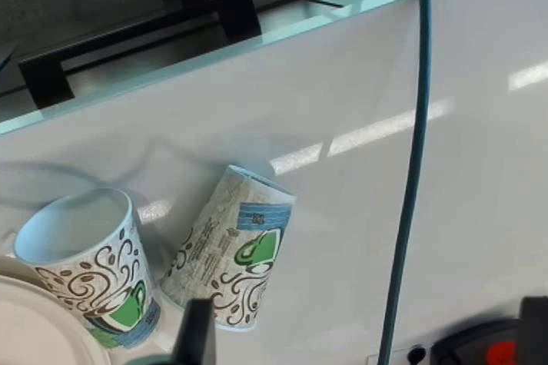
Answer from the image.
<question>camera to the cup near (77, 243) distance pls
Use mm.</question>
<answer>about 391 millimetres</answer>
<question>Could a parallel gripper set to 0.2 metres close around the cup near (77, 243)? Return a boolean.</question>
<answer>true</answer>
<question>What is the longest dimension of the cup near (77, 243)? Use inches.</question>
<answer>about 4.7 inches</answer>
